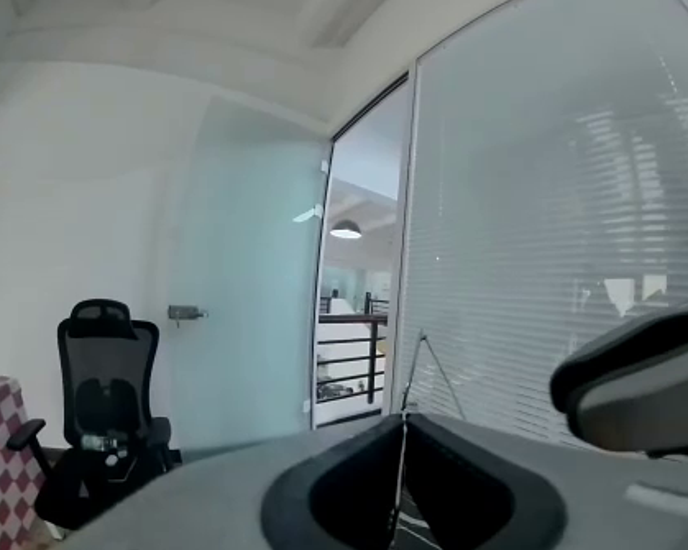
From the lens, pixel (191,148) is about 142.4 cm away.
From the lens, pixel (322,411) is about 206.3 cm away.
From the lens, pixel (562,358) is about 41.5 cm away.
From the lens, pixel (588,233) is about 39.7 cm away.
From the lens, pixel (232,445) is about 147.2 cm away.
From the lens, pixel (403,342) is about 90.6 cm away.
